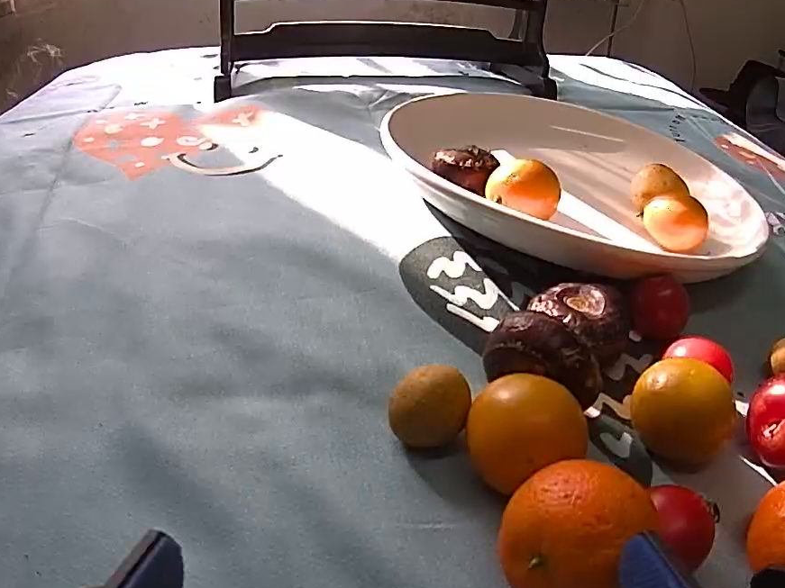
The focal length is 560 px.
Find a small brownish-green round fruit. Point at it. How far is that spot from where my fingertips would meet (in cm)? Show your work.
Where the fingertips would meet: pixel (398, 521), depth ≈ 13.1 cm
Small brownish-green round fruit: pixel (426, 402), depth ≈ 17.3 cm
Ahead = object depth - fingertip depth = 17.3 - 13.1 = 4.2 cm
Right of the fingertips ≈ 0.9 cm
Down from the fingertips ≈ -2.7 cm
Straight-line distance = √(ahead² + right² + down²) = √(4.2² + 0.9² + (-2.7)²) = 5.1 cm
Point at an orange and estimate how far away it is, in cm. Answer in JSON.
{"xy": [567, 528], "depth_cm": 12.4}
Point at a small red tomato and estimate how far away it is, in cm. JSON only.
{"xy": [687, 520], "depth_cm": 14.1}
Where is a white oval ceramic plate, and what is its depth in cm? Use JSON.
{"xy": [506, 121], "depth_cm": 39.9}
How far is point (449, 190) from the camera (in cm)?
25.2
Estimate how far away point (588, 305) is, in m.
0.219
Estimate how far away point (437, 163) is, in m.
0.304
